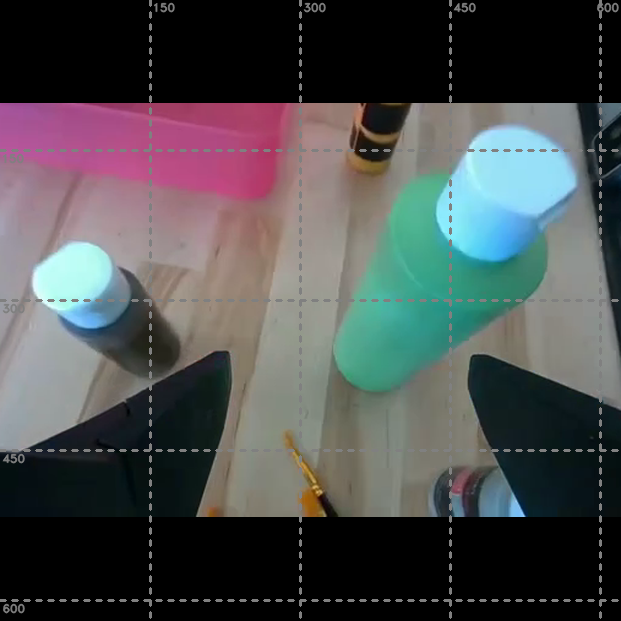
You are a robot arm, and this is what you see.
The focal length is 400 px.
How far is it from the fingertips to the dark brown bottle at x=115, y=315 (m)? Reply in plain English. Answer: Measured from the fingertips, the dark brown bottle at x=115, y=315 is 0.097 m away.
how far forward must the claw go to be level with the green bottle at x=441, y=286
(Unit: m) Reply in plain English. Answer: The fingertips would draw level with the green bottle at x=441, y=286 after a forward move of 0.008 m.
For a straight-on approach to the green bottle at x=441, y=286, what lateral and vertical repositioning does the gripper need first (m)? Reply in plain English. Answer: The lateral and vertical move bringing the gripper in line with the green bottle at x=441, y=286 is 0.024 m to the right and 0.022 m up.
